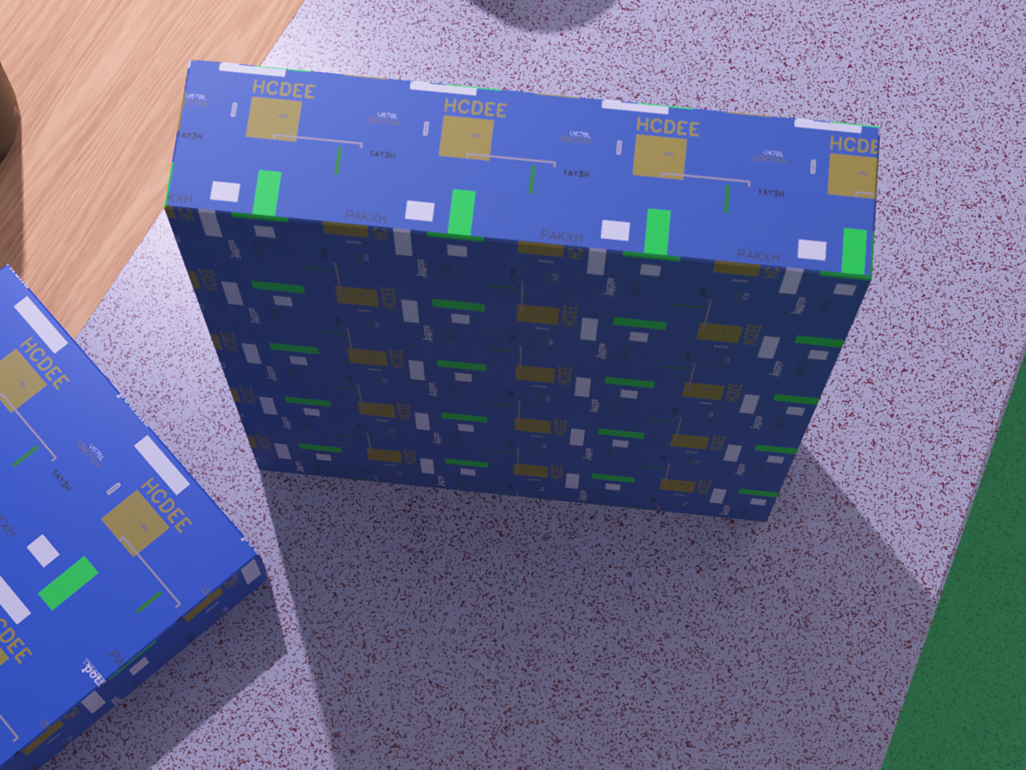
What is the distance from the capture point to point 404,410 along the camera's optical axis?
851 mm

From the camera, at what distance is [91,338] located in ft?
3.19

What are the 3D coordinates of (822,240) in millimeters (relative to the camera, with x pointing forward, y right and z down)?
(680, 96, -45)

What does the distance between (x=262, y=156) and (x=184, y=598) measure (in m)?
0.26

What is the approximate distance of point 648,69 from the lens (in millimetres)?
1016

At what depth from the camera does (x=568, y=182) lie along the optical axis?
68.6cm

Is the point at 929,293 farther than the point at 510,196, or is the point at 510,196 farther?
the point at 929,293

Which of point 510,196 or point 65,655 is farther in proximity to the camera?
point 65,655

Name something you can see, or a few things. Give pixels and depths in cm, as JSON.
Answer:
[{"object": "box", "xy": [520, 283], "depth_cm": 71.2}]

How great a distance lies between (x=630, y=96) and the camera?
1.01 m

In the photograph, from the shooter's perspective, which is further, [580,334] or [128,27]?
[128,27]

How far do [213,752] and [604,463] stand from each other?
8.01 inches

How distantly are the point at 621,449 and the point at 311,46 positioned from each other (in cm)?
27.2

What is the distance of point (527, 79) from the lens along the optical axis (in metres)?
1.01

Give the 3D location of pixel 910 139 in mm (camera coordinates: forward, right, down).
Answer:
(1006, 182, -112)

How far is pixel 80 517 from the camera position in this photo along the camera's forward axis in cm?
90.3

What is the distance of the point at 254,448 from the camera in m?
0.92

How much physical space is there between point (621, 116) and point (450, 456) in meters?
0.25
